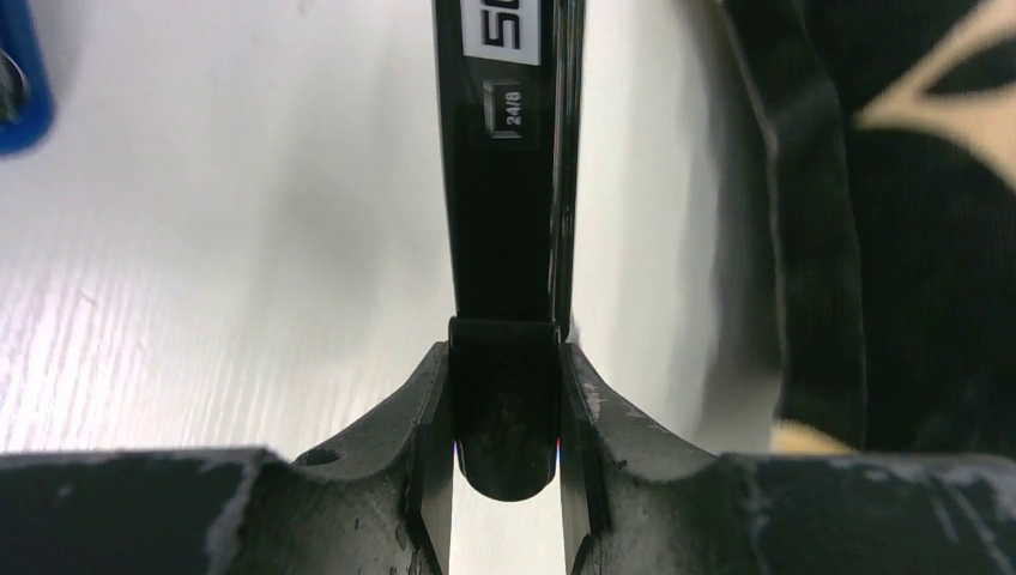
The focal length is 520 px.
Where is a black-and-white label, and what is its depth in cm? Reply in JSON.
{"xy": [509, 26], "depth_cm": 9.3}
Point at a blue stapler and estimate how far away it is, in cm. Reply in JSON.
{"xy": [26, 98], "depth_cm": 16.9}
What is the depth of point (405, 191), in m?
0.24
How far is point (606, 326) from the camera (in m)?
0.31
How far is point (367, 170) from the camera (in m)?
0.23
